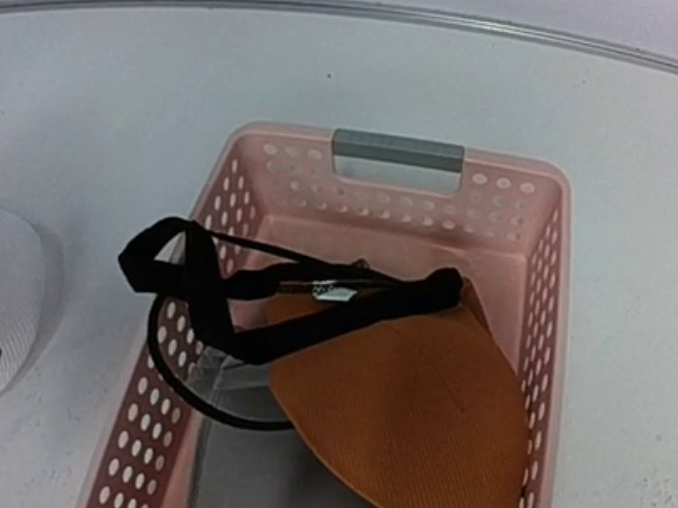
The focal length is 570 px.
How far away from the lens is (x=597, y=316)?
13.91 inches

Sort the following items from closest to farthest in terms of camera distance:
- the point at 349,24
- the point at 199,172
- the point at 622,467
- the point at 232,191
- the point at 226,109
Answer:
1. the point at 622,467
2. the point at 232,191
3. the point at 199,172
4. the point at 226,109
5. the point at 349,24

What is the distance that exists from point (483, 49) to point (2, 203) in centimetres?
46.3

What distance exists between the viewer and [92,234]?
1.378ft

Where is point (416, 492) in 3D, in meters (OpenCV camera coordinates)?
(0.032, 0.101, 0.228)

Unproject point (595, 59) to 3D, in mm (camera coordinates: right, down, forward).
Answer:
(248, -193, 502)

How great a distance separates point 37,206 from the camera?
1.451 ft

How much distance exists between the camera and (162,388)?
0.975 feet

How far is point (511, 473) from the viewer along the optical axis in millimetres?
245

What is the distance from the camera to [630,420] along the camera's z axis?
31.2 cm

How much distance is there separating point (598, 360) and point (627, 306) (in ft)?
0.157

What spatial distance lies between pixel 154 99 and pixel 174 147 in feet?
0.244

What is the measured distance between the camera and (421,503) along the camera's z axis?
225 mm

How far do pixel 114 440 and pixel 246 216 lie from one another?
178mm

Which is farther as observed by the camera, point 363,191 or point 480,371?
point 363,191

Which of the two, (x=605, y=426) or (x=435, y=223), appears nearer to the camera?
(x=605, y=426)

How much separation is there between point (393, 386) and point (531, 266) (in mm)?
148

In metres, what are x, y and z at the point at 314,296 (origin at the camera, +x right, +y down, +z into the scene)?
(-0.013, 0.023, 0.313)

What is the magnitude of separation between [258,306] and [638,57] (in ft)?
1.556

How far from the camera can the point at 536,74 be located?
490mm

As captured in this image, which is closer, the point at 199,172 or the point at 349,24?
the point at 199,172

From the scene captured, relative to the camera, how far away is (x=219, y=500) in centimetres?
25.1

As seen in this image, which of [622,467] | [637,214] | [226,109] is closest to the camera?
[622,467]
